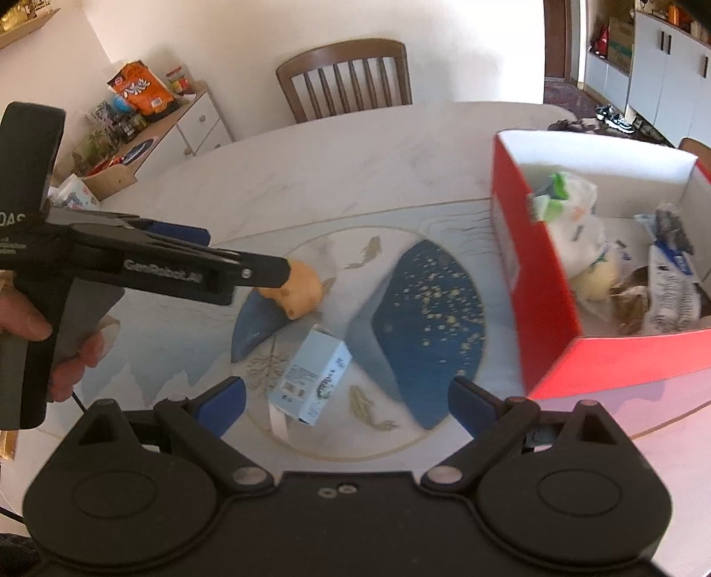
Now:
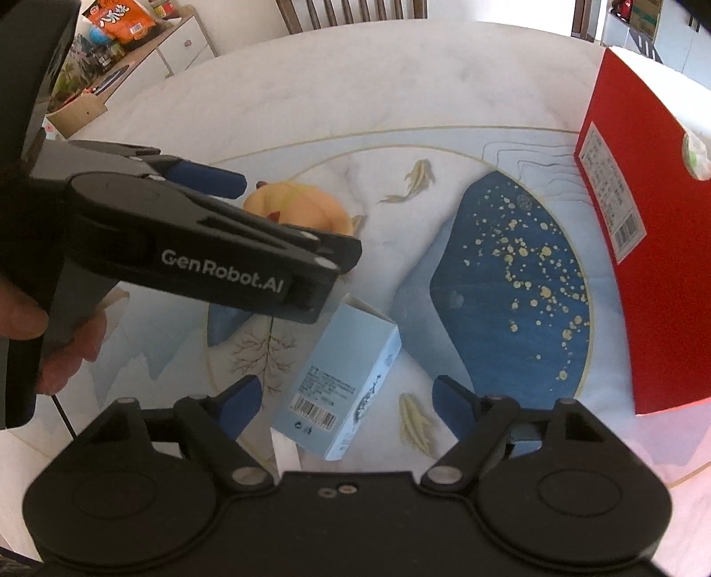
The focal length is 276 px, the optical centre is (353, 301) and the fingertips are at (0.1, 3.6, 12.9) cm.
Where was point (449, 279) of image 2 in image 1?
[384, 315]
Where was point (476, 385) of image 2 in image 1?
[399, 380]
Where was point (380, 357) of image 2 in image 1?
[331, 358]
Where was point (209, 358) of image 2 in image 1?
[232, 370]
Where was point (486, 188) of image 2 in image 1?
[416, 253]
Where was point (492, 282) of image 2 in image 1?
[413, 315]
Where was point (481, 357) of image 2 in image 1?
[402, 362]
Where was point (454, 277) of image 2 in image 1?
[388, 313]
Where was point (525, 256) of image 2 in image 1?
[438, 297]
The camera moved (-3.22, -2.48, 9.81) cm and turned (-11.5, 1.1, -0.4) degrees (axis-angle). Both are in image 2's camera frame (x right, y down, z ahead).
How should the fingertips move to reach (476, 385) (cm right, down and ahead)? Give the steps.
Same point in image 1: (399, 380)
Lens distortion: too large to triangulate
Estimated depth ~ 13.5 cm
Right of the camera ~ 6.7 cm
Down from the camera ~ 4.6 cm
Offset = (right, down, depth) - fingertips = (6.7, 4.6, 13.5) - (0.1, 3.6, 12.9) = (6.6, 1.0, 0.6) cm
Between the fingers? no
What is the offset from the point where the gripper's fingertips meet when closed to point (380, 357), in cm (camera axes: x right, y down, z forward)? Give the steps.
Same point in image 1: (331, 358)
Lens distortion: small
Corrected for the turn = (331, 358) rotated by (11.5, -1.1, 0.4) degrees = (326, 302)
Shift in y = 302 - 357 = -55 px
Pixels from centre = 302 - 301 = 1 px
Depth = (focal length * move down - pixels from centre * move ahead) / shift = (276 * (-2.48) - 1 * 9.81) / (-55) = (-684.48 - 9.81) / (-55) = -694.29 / (-55) = 12.6 cm
Right of the camera = (x - centre x) * depth / focal length = (380 - 353) * 12.6 / 276 = 1.2 cm
Down from the camera = (y - centre y) * depth / focal length = (357 - 301) * 12.6 / 276 = 2.6 cm
Offset = (right, down, depth) - fingertips = (1.2, 2.6, 12.6) - (0.1, 3.6, 12.9) = (1.1, -1.0, -0.3) cm
Between the fingers? maybe
